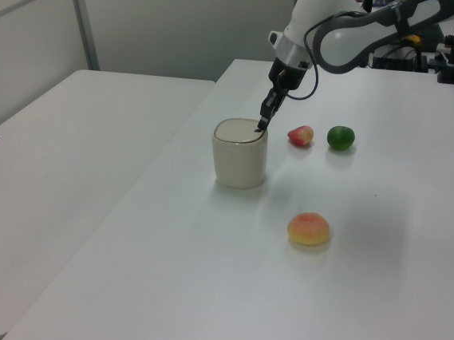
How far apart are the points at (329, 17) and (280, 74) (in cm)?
15.4
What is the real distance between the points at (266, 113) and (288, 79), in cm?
10.1
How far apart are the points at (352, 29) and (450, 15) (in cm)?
16.1
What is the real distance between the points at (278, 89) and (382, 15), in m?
0.282
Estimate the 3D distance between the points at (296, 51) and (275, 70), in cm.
6.9
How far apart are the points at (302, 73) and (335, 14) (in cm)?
13.9
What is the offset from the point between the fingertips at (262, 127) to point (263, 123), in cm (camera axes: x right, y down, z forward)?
0.1, -0.7, -2.2
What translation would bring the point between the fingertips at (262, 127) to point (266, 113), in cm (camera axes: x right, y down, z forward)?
0.3, -2.4, -5.6
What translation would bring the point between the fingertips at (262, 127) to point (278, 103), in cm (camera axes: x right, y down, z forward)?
2.9, -4.6, -6.6
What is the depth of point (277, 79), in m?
1.070
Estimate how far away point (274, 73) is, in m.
1.073
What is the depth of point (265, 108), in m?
1.102
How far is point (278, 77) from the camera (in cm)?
106.7
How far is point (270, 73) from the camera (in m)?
1.088
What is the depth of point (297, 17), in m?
0.989
